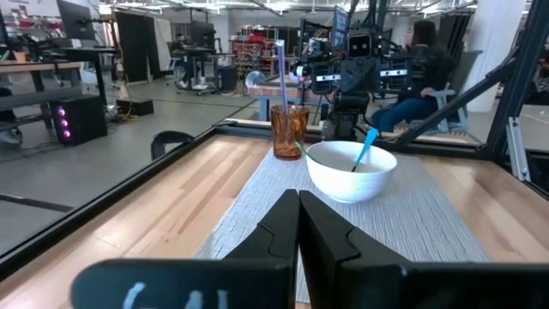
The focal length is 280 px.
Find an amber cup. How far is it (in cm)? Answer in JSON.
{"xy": [288, 123], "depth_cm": 63.5}
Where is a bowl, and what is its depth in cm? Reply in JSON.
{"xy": [349, 187], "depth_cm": 43.8}
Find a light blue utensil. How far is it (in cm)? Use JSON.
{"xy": [372, 132], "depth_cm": 54.6}
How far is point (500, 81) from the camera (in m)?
0.638
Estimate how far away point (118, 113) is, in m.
4.105
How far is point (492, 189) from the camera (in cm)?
53.1
